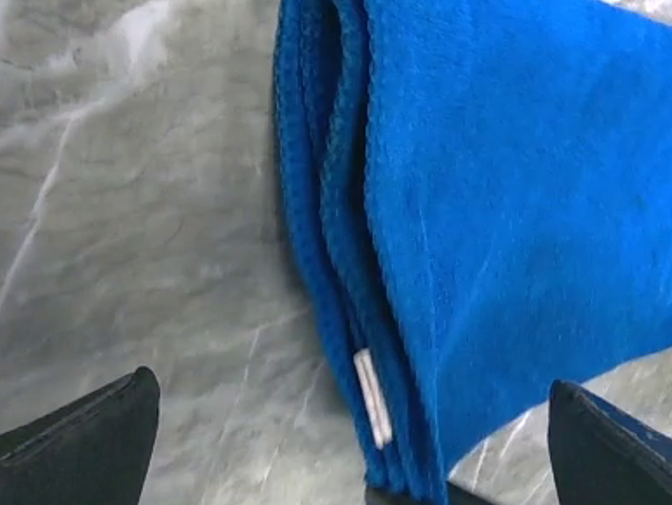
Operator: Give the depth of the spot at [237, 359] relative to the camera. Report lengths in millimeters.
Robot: Its depth is about 202 mm.
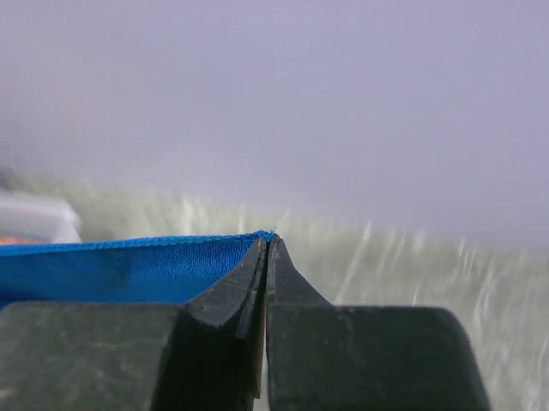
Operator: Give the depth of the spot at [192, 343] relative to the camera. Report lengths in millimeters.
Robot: Its depth is about 39 mm.
